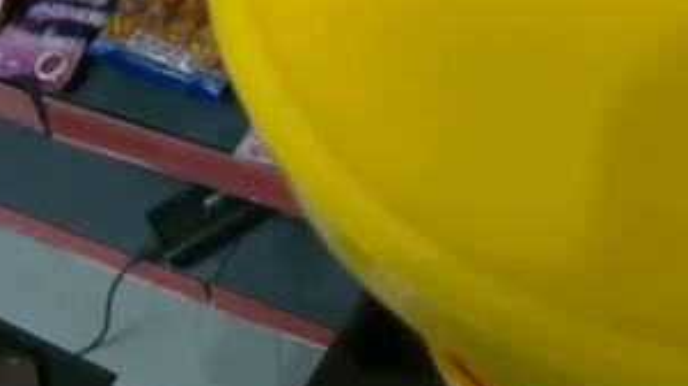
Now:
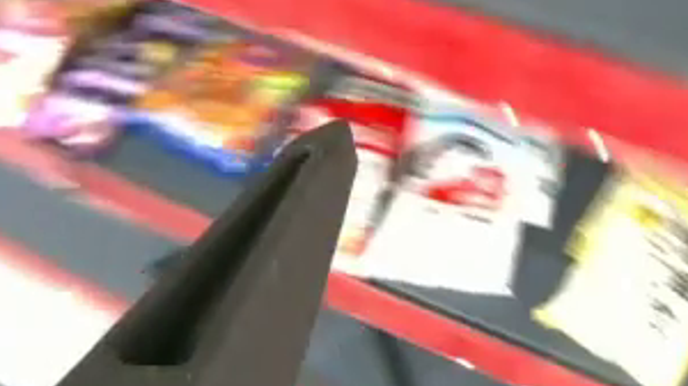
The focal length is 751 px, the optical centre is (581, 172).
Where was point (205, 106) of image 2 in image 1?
[171, 29]
